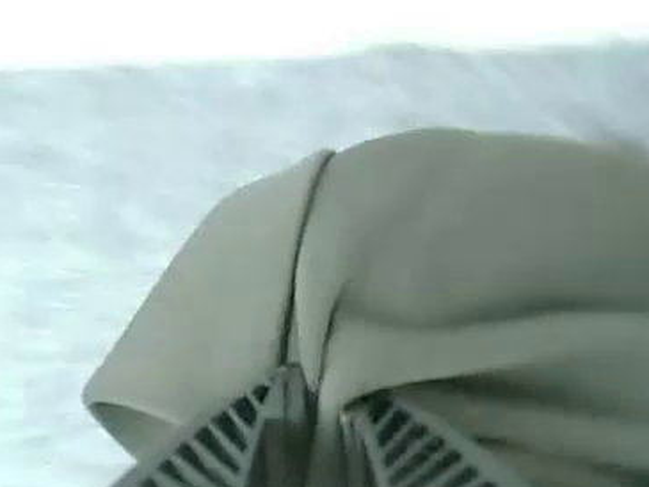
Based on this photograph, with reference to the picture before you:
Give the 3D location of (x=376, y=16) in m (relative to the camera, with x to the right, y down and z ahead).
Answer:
(0.026, -0.112, 0.397)

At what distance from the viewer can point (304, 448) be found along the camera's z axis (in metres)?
0.124

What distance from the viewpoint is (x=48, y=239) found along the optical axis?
1.285ft

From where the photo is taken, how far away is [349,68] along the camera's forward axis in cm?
40.1

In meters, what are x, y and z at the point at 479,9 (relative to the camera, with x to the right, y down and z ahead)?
(0.075, -0.113, 0.388)

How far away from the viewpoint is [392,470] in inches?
4.12

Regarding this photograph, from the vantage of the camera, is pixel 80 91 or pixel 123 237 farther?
pixel 80 91

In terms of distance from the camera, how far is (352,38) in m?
0.404

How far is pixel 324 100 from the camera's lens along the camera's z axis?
0.396 meters

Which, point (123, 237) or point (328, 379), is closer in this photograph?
point (328, 379)

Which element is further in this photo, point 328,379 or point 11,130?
point 11,130

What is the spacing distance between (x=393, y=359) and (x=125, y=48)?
344 mm

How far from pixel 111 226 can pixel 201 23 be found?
0.372ft

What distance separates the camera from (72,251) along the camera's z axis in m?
0.386

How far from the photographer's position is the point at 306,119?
392mm

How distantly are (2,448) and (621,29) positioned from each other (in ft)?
1.118

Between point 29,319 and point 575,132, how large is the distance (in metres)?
0.265
